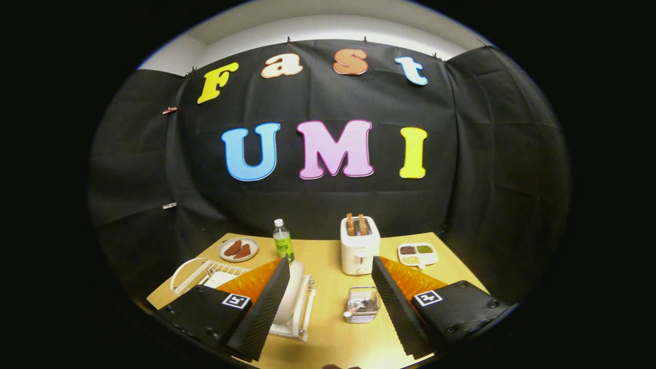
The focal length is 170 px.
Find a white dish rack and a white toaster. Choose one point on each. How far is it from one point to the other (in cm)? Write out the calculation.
White dish rack: at (296, 312), depth ≈ 27.9 cm
White toaster: at (360, 246), depth ≈ 44.9 cm
Offset across the image ≈ 21.2 cm
Depth offset = 44.9 - 27.9 = 17.0 cm
Straight-line distance = √(offset across the image² + depth offset²) = √(21.2² + 17.0²) = 27.2 cm
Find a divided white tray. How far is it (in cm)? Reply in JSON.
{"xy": [418, 253], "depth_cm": 54.7}
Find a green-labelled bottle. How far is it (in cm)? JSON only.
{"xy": [283, 240], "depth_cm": 51.7}
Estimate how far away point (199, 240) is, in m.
0.750
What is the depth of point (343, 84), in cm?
67.6
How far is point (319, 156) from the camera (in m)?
0.737
